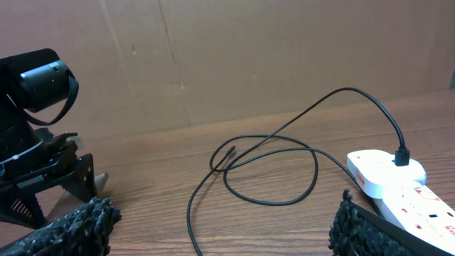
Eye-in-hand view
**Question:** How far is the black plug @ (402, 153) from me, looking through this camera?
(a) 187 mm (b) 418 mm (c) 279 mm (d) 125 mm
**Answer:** c

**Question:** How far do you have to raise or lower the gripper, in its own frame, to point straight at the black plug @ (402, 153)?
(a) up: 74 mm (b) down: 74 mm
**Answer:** b

